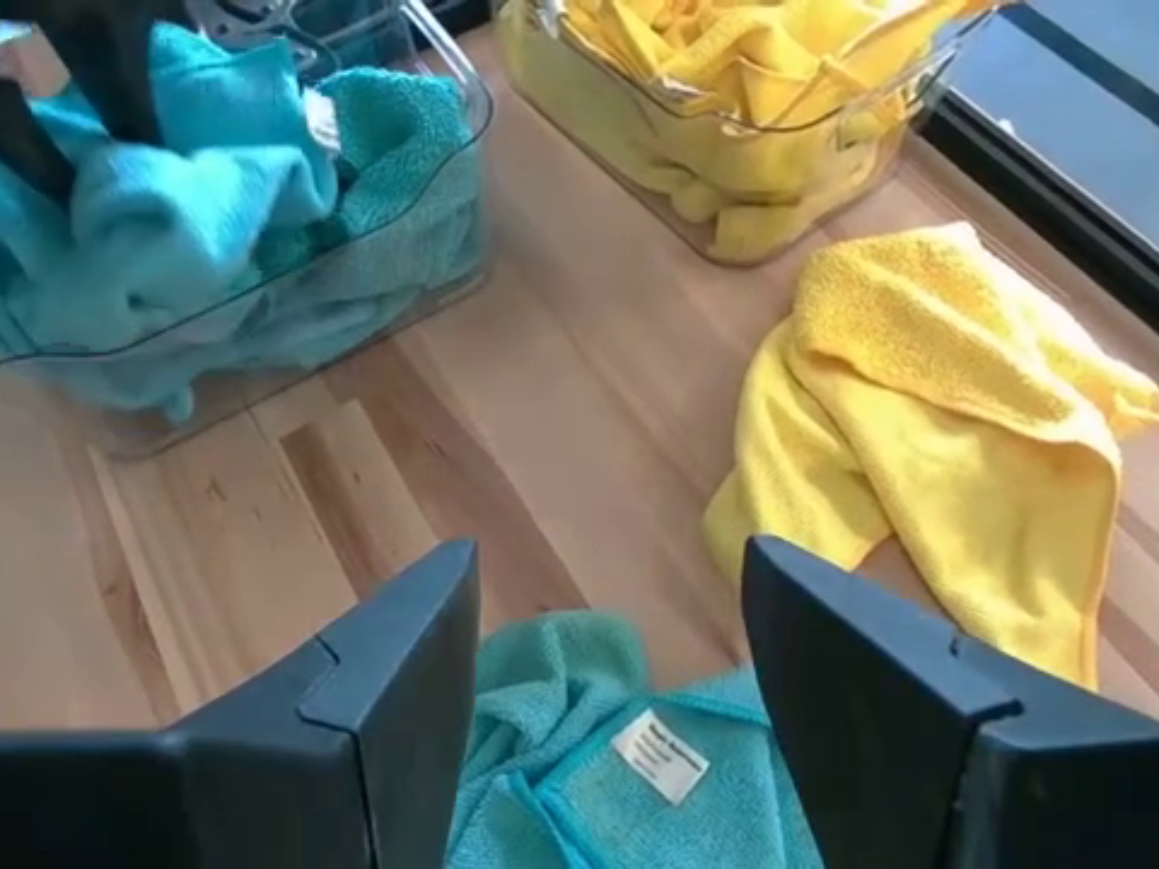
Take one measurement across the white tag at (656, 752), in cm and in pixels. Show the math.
Physical size: about 3.2 cm
Edges: (627, 726), (693, 786)
Size in pixels = sqrt((693 - 627)^2 + (786 - 726)^2) = 89 px
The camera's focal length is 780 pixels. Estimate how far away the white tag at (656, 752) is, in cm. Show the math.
Distance = focal length * physical size / size in pixels = 780 * 3.2 / 89 = 28.0 cm
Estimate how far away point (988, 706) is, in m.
0.062
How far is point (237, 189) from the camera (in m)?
0.313
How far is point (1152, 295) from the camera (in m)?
0.389
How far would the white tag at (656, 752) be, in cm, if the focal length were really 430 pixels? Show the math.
Distance = focal length * physical size / size in pixels = 430 * 3.2 / 89 = 15.5 cm
